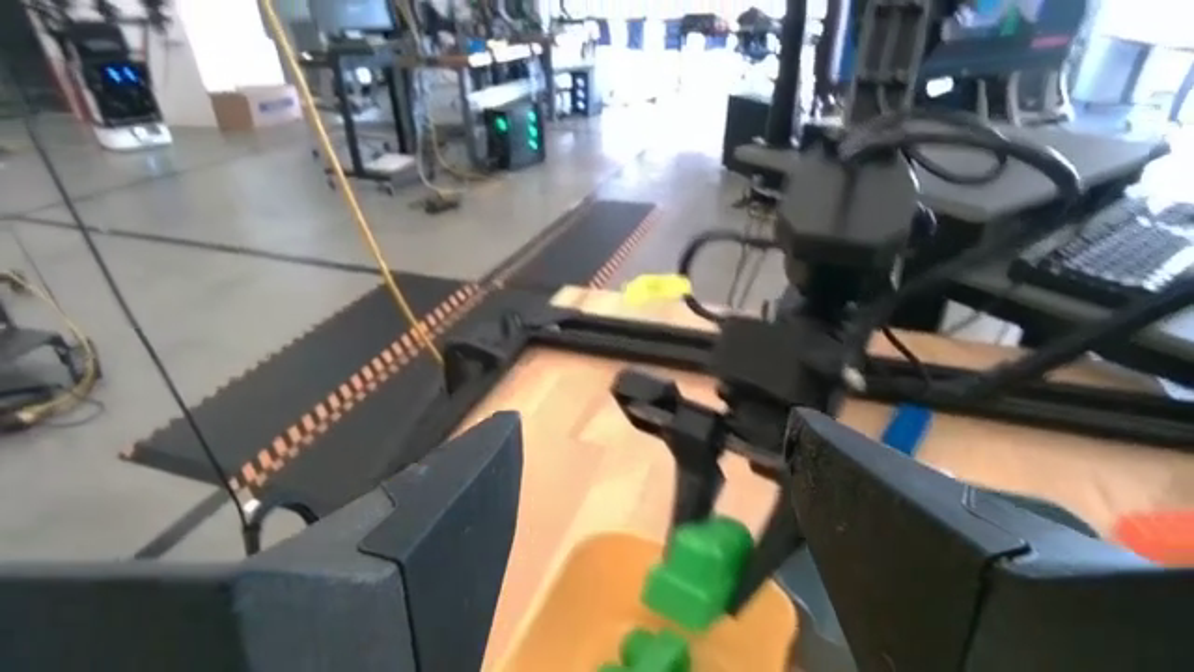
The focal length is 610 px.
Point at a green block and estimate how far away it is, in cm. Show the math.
Location: (694, 579)
Endpoints: (674, 620), (722, 517)
Apparent size = sqrt((722 - 674)^2 + (620 - 517)^2) = 114 px
Physical size: about 5.5 cm
Distance from the camera = focal length * physical size / apparent size = 610 * 5.5 / 114 = 29.4 cm
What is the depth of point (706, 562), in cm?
28.1
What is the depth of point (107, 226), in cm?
376.8
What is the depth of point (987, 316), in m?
0.819
